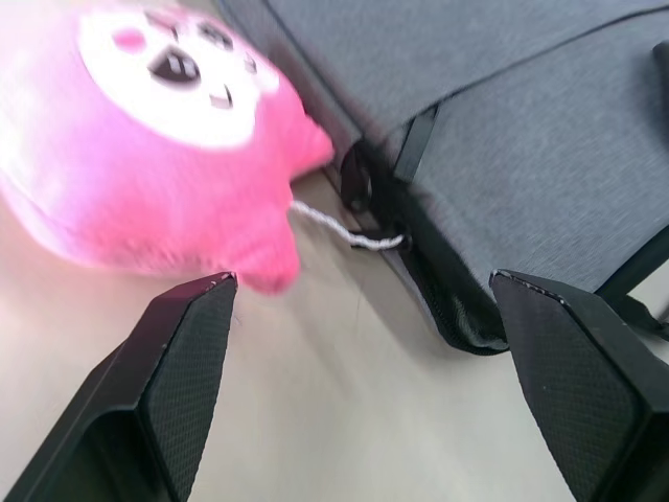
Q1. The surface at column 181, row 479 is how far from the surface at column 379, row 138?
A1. In the real scene, the surface at column 379, row 138 and the surface at column 181, row 479 are separated by 5.0 inches, point to point.

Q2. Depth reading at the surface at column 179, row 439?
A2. The distance between the camera and the surface at column 179, row 439 comes out to 2.7 inches.

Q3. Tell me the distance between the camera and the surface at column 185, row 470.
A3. Relative to the camera, the surface at column 185, row 470 sits at a depth of 2.8 inches.

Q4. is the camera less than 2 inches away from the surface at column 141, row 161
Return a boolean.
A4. False

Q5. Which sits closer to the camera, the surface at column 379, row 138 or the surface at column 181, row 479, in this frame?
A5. From the camera's viewpoint, the closer of the surface at column 379, row 138 and the surface at column 181, row 479 is the surface at column 181, row 479.

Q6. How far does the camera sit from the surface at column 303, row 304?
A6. The surface at column 303, row 304 lies at roughly 6.6 inches from the camera.

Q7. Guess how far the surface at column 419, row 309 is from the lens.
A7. In camera coordinates, the surface at column 419, row 309 has a depth of 7.3 inches.

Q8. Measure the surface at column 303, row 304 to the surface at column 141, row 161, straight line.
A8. The distance separating the surface at column 303, row 304 and the surface at column 141, row 161 is roughly 3.4 inches.

